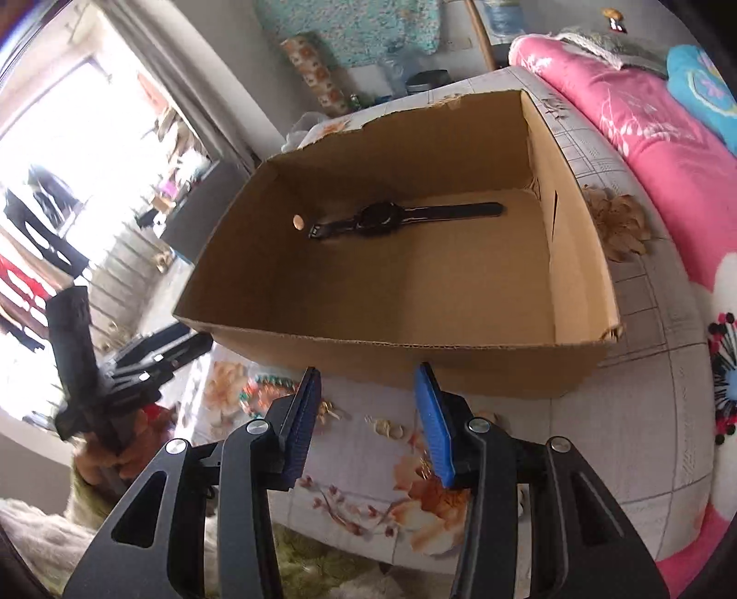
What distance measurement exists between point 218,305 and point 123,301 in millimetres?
2379

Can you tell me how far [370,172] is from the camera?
0.28 m

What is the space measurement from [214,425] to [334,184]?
0.32 metres

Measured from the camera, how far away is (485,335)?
20.1 cm

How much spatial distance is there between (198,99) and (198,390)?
1.82m

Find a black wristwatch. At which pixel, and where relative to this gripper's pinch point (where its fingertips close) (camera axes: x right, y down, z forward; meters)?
(383, 219), offset (0.018, -0.129, 0.170)

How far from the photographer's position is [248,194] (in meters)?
0.29

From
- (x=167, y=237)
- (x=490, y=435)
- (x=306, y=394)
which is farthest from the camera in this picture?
(x=167, y=237)

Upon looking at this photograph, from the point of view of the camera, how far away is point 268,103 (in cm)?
138.7

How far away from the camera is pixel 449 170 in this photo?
25.7 cm

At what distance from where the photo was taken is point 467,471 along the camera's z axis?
0.06 meters

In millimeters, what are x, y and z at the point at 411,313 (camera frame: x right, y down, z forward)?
(39, 7, 239)

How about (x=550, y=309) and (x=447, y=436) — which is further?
(x=550, y=309)

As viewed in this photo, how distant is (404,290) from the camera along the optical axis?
25.4cm

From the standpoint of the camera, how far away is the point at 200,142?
1.38 metres

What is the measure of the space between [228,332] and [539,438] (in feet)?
0.73

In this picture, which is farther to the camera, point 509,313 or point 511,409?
point 509,313

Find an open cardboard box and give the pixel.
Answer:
(415, 355)

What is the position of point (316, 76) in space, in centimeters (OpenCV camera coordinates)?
(-32.7, -152.2, 141.2)
